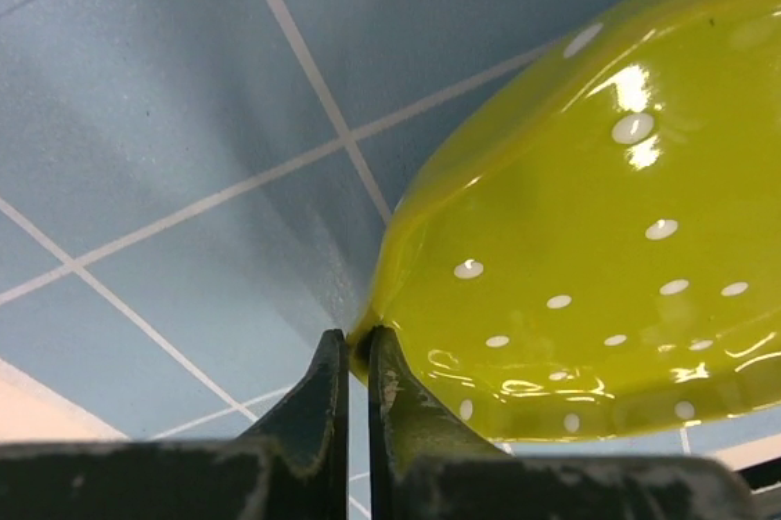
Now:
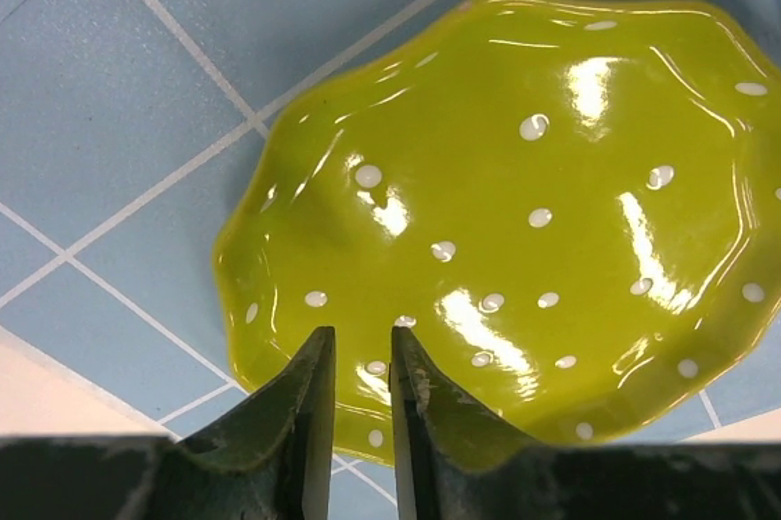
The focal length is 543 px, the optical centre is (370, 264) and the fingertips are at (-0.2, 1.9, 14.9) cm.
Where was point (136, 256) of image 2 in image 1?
[161, 272]
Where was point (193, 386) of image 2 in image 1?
[190, 408]
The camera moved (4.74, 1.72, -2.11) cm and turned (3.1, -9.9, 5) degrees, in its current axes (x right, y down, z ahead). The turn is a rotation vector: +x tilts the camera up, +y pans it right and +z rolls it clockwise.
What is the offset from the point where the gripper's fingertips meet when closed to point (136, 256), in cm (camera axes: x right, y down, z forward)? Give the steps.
Same point in image 1: (161, 272)
Lens distortion: small
Corrected for the turn = (161, 272) rotated by (-3.1, 9.9, -5) degrees = (265, 314)
Disparity in x = 265 - 136 = 129 px
Pixels from centre = 265 - 370 = -105 px
Depth = (focal length · move right - pixels from centre · move ahead) / disparity = (543 · 4.74 - (-105) · (-2.11)) / 129 = (2573.82 - 221.55) / 129 = 2352.27 / 129 = 18.2 cm
Right of the camera = (x - centre x) · depth / focal length = (136 - 370) · 18.2 / 543 = -7.8 cm
Down from the camera = (y - centre y) · depth / focal length = (256 - 264) · 18.2 / 543 = -0.3 cm
From the fingertips = (right, down, depth) - fingertips = (-7.8, -0.3, 18.2) - (-0.2, 1.9, 14.9) = (-7.6, -2.2, 3.3) cm
Between the fingers? no
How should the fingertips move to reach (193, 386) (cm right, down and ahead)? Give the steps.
Same point in image 1: (190, 408)
Lens distortion: small
Corrected for the turn = (190, 408) rotated by (-3.1, 9.9, -5) degrees = (301, 445)
Disparity in x = 301 - 193 = 108 px
Pixels from centre = 301 - 370 = -69 px
Depth = (focal length · move right - pixels from centre · move ahead) / disparity = (543 · 4.74 - (-69) · (-2.11)) / 108 = (2573.82 - 145.59) / 108 = 2428.23 / 108 = 22.5 cm
Right of the camera = (x - centre x) · depth / focal length = (193 - 370) · 22.5 / 543 = -7.3 cm
Down from the camera = (y - centre y) · depth / focal length = (386 - 264) · 22.5 / 543 = 5.1 cm
From the fingertips = (right, down, depth) - fingertips = (-7.3, 5.1, 22.5) - (-0.2, 1.9, 14.9) = (-7.1, 3.2, 7.6) cm
Between the fingers? no
